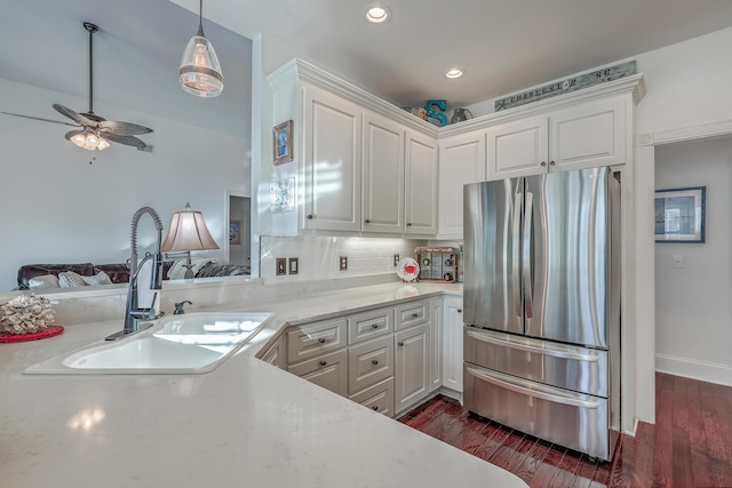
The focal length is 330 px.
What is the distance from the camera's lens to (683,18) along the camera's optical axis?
6.61ft

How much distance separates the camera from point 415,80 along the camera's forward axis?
277cm

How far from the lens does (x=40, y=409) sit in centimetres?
69

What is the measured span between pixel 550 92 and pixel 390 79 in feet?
4.22

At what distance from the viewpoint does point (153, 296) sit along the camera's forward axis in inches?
57.1

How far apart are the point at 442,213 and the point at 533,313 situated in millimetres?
1272

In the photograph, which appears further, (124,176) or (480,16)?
(124,176)

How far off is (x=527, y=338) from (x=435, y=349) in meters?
0.73

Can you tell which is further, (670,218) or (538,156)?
(670,218)

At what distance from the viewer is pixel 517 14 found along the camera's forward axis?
1.96m

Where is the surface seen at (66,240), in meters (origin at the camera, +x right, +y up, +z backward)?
(-3.51, 0.04, -3.89)

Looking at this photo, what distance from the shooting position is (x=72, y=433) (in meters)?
0.60

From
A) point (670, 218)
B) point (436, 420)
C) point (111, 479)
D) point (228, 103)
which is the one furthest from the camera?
point (228, 103)

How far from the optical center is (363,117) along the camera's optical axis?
2328mm

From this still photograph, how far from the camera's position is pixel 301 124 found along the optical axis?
2.01 m

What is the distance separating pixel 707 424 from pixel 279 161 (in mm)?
3325

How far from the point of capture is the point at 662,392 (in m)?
2.71

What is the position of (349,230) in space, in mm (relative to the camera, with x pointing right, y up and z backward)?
(-113, 93, -2254)

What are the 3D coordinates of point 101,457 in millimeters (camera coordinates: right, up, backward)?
(-425, -343, -531)

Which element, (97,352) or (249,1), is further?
(249,1)

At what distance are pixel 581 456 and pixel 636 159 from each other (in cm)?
197

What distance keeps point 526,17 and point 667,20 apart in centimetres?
87

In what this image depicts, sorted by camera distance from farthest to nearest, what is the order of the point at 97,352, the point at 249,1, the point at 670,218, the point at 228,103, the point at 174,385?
the point at 228,103 > the point at 670,218 > the point at 249,1 > the point at 97,352 > the point at 174,385
